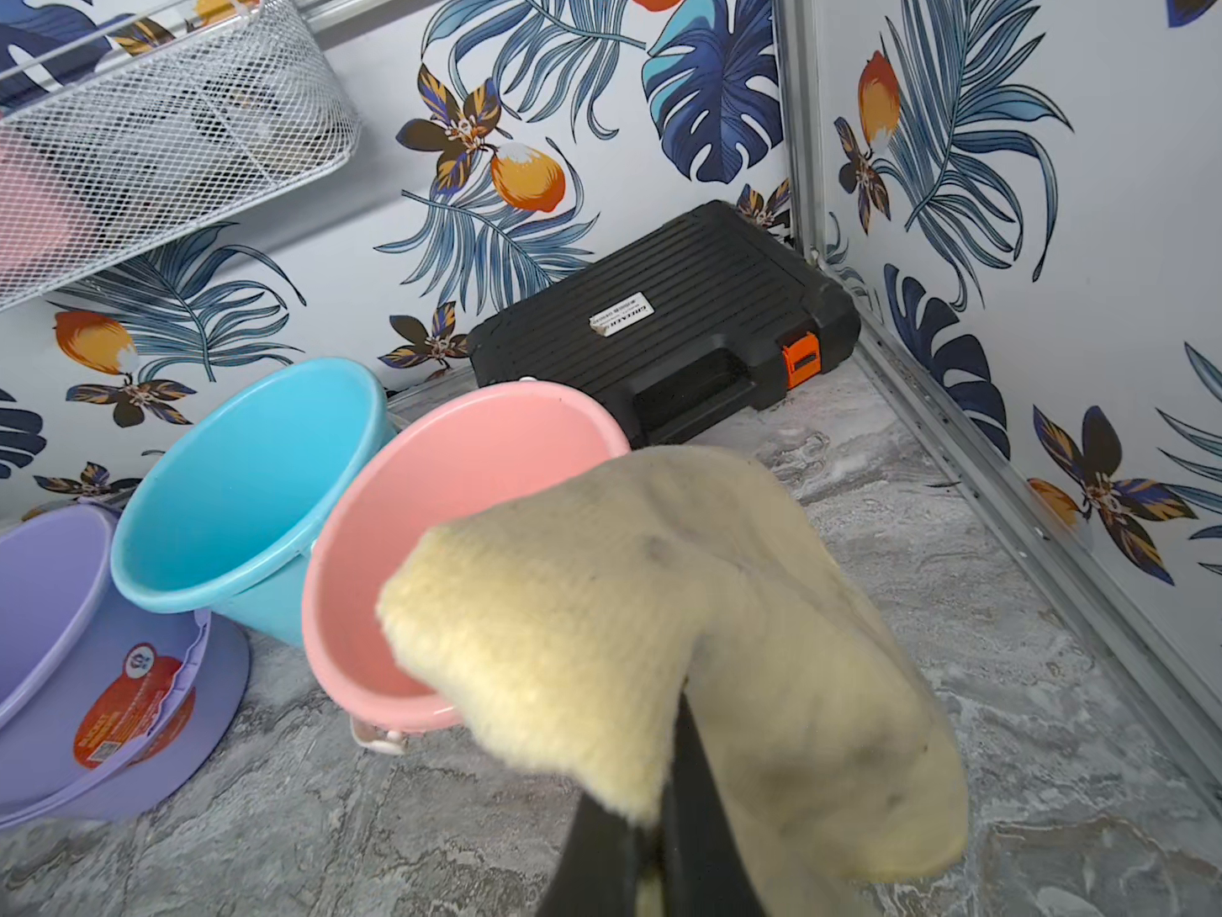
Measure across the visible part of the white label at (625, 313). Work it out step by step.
Physical size ≈ 6.6 cm
Opposite edges: (593, 330), (647, 302)
Size in the image = √((647 − 593)² + (330 − 302)²) = 61 px
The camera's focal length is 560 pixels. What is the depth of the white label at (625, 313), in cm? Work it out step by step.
Depth = focal length × physical size ÷ size in the image = 560 × 6.6 ÷ 61 = 60.6 cm
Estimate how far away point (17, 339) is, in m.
0.609
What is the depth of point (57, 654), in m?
0.379
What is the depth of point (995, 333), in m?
0.477
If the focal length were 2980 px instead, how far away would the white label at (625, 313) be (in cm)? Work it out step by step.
Depth = focal length × physical size ÷ size in the image = 2980 × 6.6 ÷ 61 = 322.4 cm
